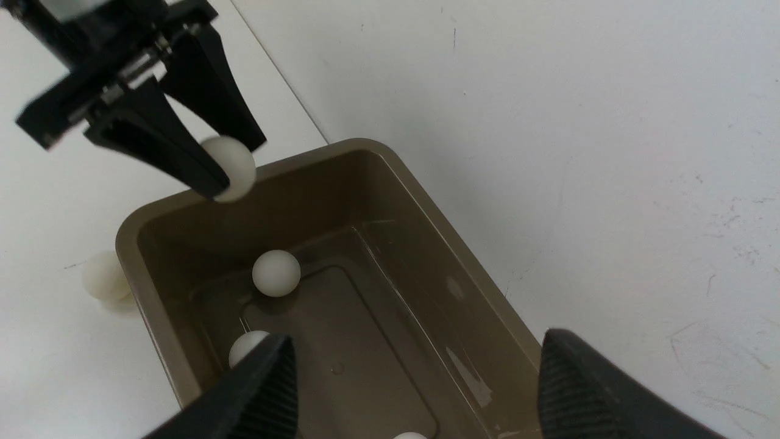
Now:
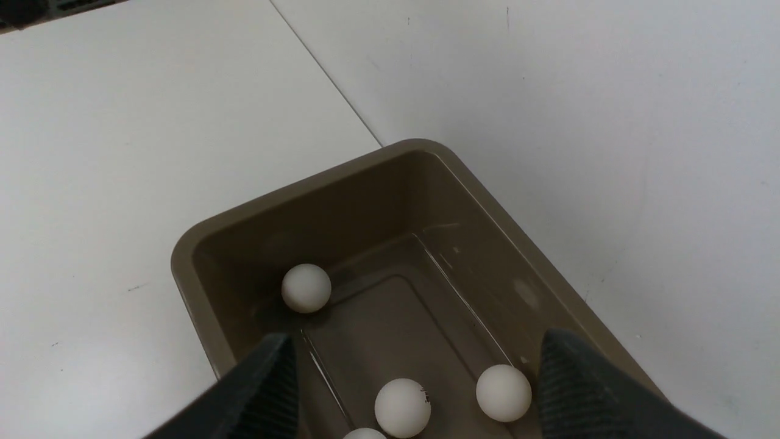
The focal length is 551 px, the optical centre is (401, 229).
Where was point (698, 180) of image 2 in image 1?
[606, 199]
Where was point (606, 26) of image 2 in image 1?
[539, 58]
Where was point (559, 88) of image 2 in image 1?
[496, 107]
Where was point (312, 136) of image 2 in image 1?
hidden
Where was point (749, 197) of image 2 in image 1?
[646, 216]
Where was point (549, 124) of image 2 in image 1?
[485, 138]
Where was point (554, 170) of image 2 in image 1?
[487, 179]
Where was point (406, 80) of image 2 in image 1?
[356, 82]
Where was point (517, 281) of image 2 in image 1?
[447, 278]
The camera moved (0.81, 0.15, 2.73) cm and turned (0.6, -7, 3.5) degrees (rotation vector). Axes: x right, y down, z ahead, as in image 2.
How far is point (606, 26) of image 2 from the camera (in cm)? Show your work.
In image 1: (539, 58)
Lens distortion: small
With the camera's turn undone = (539, 58) rotated by (-0.6, 7, -3.5) degrees = (601, 47)
Disparity in y = 47 - 26 = 21 px
Pixels from centre = 47 - 229 = -182 px
Depth = (focal length * move down - pixels from centre * move ahead) / disparity = (551 * 0.15 - (-182) * 2.73) / 21 = (82.65 - (-496.86)) / 21 = 579.51 / 21 = 27.6 cm
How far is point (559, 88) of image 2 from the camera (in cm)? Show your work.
In image 1: (496, 107)
Lens distortion: small
With the camera's turn undone = (496, 107) rotated by (-0.6, 7, -3.5) degrees = (559, 102)
Disparity in y = 102 - 88 = 14 px
Pixels from centre = 102 - 229 = -127 px
Depth = (focal length * move down - pixels from centre * move ahead) / disparity = (551 * 0.15 - (-127) * 2.73) / 14 = (82.65 - (-346.71)) / 14 = 429.36 / 14 = 30.7 cm
